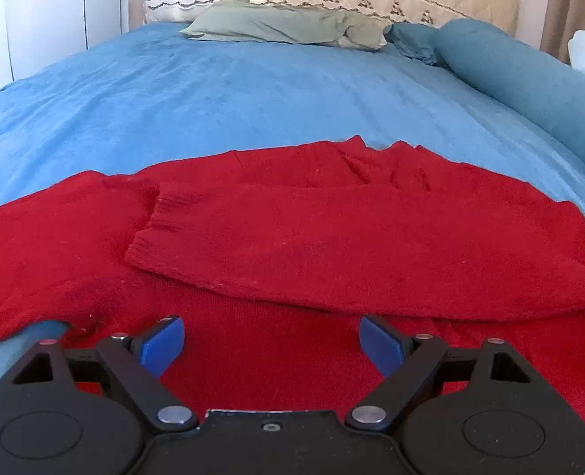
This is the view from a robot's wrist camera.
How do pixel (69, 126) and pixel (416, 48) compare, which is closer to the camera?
Pixel (69, 126)
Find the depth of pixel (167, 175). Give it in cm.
23.3 centimetres
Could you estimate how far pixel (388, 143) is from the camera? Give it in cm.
33.5 centimetres
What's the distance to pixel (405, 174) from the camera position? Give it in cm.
27.8 centimetres
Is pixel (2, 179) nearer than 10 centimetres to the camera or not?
No
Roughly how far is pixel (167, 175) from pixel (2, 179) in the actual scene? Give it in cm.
17.8 centimetres
